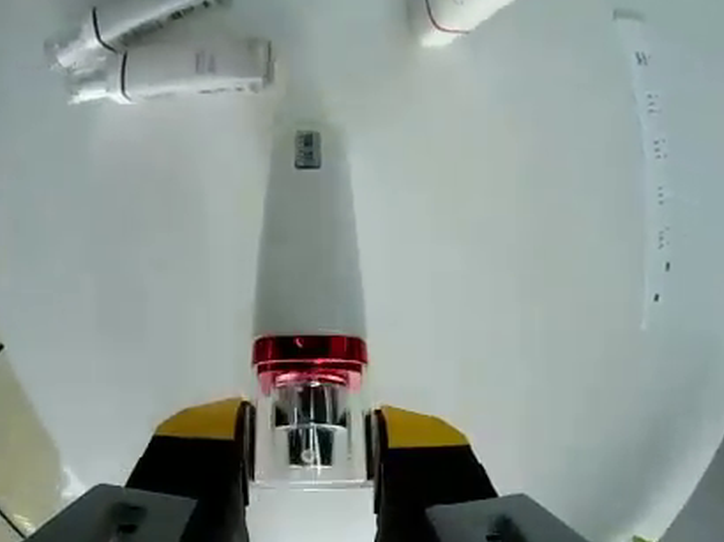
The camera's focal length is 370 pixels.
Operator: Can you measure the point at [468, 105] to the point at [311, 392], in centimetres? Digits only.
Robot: 19
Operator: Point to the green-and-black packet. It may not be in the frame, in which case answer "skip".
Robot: skip
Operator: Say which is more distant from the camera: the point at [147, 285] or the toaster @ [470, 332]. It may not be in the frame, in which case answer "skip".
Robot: skip
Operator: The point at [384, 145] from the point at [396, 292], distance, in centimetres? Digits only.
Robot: 9
